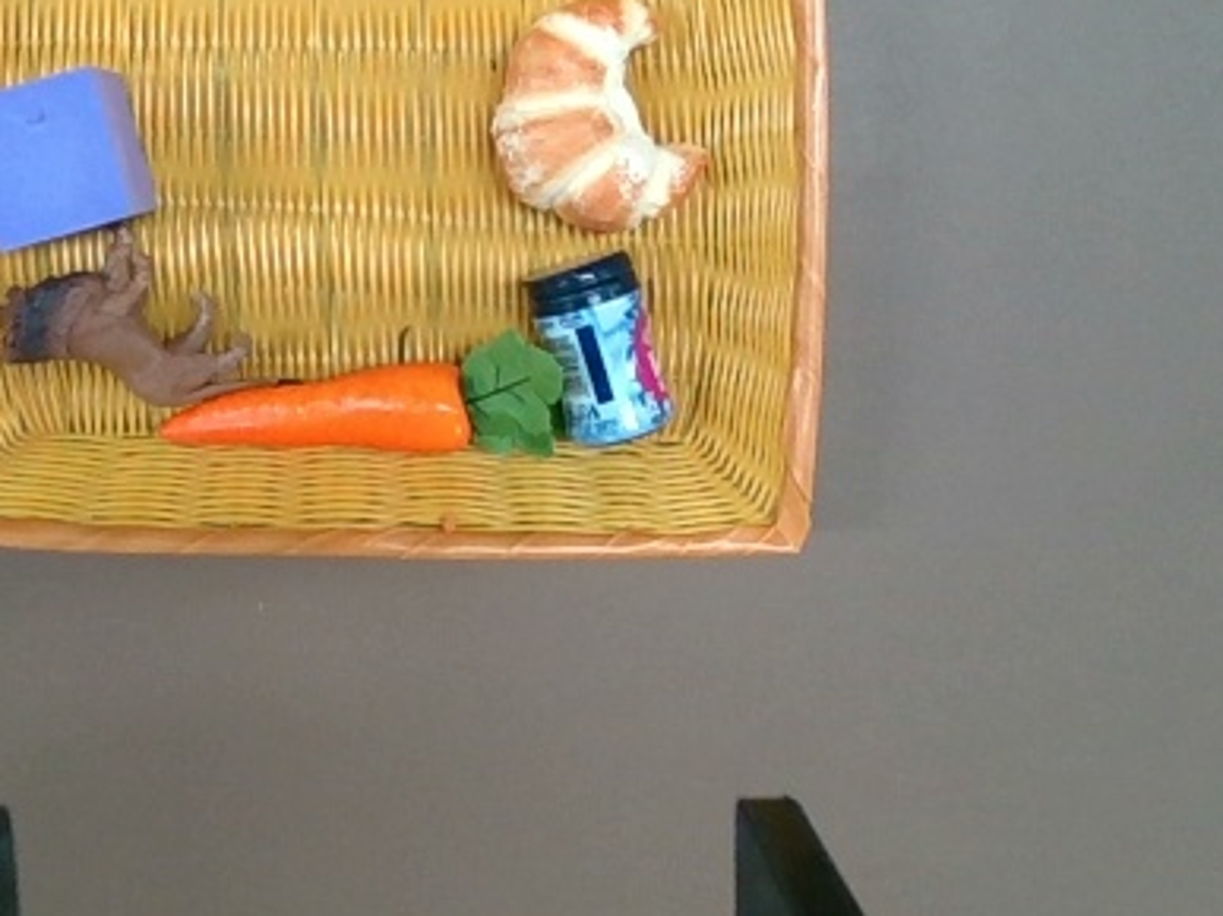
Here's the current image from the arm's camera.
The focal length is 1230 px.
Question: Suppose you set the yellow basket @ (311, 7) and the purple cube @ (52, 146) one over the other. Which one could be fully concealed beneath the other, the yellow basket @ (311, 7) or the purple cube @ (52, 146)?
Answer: The purple cube.

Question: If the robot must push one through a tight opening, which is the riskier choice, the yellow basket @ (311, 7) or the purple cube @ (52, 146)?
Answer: The yellow basket.

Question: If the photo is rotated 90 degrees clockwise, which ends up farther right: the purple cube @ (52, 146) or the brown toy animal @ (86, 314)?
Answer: The purple cube.

